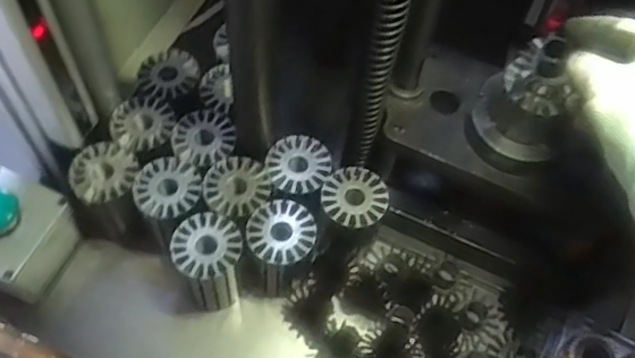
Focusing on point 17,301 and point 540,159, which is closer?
point 540,159

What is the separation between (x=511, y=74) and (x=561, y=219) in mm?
159

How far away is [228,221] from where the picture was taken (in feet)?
1.71

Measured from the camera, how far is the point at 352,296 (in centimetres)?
57.9

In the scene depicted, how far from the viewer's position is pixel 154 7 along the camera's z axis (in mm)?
703

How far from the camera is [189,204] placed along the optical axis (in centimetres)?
52.6

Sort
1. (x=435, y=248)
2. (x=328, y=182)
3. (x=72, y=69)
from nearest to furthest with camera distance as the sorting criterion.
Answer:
(x=72, y=69)
(x=328, y=182)
(x=435, y=248)

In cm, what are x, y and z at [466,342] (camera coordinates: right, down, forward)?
(12.5, 13.7, 56.0)

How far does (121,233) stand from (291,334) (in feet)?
0.58

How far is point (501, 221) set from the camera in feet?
1.91

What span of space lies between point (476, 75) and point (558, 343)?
227 millimetres

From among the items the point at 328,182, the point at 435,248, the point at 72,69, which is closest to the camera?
the point at 72,69

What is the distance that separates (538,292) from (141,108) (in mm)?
375

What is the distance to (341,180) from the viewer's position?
0.54 meters

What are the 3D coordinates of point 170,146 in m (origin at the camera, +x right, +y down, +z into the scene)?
(-0.121, -0.027, 0.550)

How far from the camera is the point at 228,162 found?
0.55 meters

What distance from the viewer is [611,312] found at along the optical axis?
1.839ft

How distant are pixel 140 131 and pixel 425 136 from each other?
23.7cm

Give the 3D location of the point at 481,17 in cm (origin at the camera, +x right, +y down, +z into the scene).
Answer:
(23.7, -23.3, 96.6)

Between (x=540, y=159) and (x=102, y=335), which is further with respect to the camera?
(x=102, y=335)

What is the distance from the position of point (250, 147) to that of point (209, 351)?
6.77 inches

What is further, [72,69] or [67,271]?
[67,271]

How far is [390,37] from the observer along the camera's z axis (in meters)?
0.45
